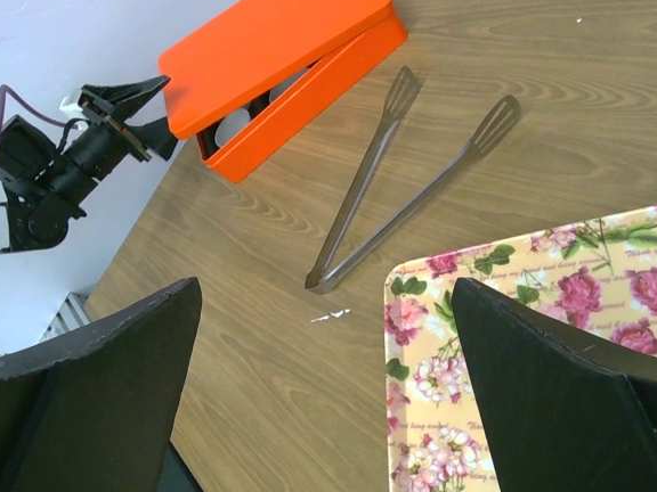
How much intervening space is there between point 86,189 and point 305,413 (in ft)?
1.315

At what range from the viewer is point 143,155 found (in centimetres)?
59.3

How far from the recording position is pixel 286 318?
1.643ft

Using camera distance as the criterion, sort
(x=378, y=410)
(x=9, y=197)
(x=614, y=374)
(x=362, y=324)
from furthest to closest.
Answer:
(x=9, y=197) → (x=362, y=324) → (x=378, y=410) → (x=614, y=374)

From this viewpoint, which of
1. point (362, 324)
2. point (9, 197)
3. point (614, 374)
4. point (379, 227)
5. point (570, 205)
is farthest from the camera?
point (9, 197)

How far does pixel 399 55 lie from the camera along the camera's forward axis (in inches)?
22.28

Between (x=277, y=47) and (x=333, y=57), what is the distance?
8.5cm

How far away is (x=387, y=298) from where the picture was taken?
0.420m

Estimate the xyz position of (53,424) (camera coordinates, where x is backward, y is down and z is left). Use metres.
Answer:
(-0.075, 0.030, 0.047)

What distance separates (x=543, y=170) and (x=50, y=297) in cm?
82.0

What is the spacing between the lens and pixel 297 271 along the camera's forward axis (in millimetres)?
520

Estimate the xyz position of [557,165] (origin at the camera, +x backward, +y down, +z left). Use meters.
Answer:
(-0.391, -0.071, -0.202)

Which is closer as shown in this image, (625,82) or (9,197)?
(625,82)

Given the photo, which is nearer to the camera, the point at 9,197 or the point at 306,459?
the point at 306,459

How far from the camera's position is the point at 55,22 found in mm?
660

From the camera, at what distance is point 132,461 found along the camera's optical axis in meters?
0.103

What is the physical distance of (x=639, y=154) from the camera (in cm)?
35.6

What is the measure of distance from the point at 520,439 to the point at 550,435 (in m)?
0.015

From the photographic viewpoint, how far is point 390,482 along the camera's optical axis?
35.4 centimetres

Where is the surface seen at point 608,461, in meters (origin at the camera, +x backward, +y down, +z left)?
(-0.071, 0.034, -0.044)

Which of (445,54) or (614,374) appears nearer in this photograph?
(614,374)

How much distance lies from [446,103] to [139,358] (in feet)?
1.518

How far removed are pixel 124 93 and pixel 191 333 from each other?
0.525 m
